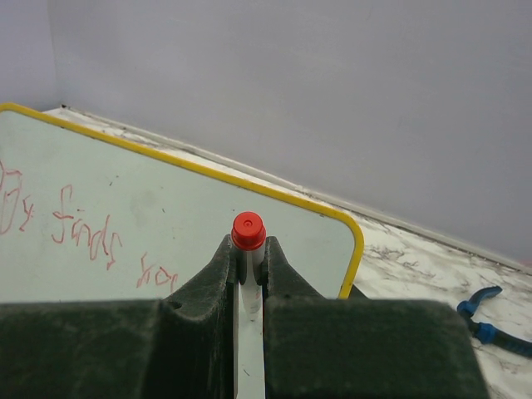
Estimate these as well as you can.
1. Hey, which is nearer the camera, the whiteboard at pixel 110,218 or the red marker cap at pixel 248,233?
The red marker cap.
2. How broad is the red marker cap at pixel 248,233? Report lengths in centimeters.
1.1 cm.
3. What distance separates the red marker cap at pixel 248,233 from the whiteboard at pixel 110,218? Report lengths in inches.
6.6 in.
